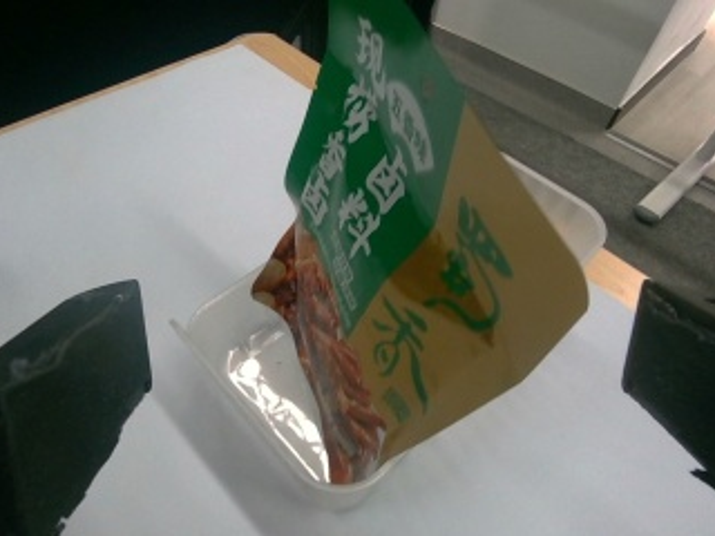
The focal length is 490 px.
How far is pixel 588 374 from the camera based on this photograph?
1.098ft

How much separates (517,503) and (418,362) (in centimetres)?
15.7

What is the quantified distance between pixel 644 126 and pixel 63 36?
1.742 meters

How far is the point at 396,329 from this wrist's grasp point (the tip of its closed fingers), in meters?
0.078

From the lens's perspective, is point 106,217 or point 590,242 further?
point 106,217

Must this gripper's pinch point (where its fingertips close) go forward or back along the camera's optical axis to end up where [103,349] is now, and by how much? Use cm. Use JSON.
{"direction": "back", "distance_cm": 4.0}

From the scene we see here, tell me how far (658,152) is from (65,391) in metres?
1.859

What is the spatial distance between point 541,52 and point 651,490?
1.670 m

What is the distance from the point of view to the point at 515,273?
122mm

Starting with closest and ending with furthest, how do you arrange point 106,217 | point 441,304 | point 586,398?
point 441,304 < point 586,398 < point 106,217

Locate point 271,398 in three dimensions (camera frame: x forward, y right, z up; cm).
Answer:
(30.9, -5.5, -8.3)

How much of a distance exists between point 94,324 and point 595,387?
1.094 ft

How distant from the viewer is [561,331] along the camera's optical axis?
4.38 inches

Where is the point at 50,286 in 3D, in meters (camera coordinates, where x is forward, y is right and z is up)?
(0.347, -0.225, -0.014)

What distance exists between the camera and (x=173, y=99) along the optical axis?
0.491 m

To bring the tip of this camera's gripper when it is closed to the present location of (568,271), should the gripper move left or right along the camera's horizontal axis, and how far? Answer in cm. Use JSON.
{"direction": "right", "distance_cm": 3.8}

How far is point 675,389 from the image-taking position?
77 millimetres

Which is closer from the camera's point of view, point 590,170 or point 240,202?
point 240,202

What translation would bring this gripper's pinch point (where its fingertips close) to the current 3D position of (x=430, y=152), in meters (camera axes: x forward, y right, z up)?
(0.038, 0.017, 0.042)

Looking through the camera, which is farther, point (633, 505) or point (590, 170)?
point (590, 170)

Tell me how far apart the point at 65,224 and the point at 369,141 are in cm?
30.5

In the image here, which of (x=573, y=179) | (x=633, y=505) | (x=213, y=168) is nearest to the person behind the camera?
(x=633, y=505)

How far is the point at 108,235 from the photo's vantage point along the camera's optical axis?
0.378 meters

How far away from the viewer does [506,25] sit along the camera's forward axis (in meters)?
1.674

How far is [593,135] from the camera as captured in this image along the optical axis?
161.8cm

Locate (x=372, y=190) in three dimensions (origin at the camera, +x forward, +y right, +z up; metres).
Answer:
(0.194, 0.006, 0.031)

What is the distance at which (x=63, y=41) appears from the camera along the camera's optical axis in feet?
3.516
